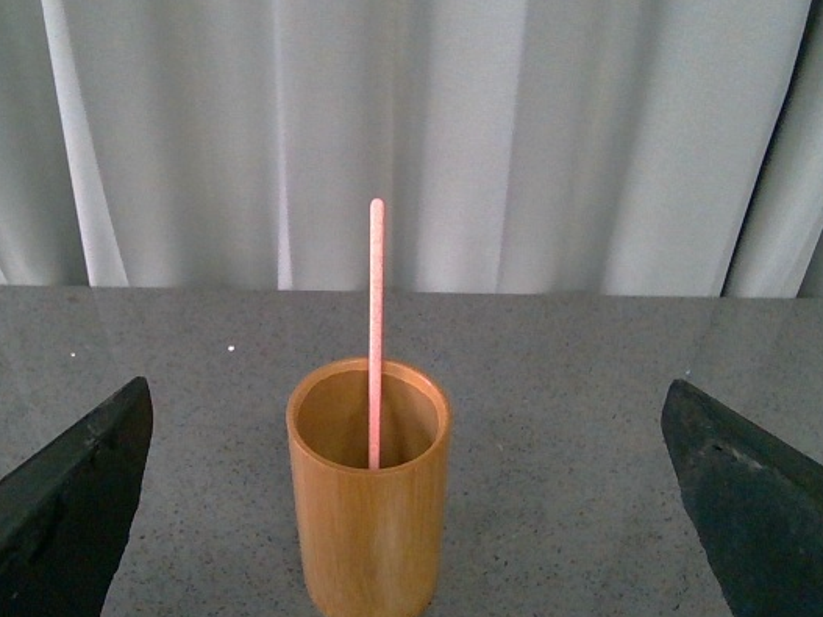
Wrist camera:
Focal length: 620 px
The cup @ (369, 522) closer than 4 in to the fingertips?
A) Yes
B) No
B
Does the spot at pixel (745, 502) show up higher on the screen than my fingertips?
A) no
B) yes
A
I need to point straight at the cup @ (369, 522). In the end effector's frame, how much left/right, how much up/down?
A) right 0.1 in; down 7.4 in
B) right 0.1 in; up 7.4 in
A
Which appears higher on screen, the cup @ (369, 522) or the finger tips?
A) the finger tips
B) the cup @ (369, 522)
A
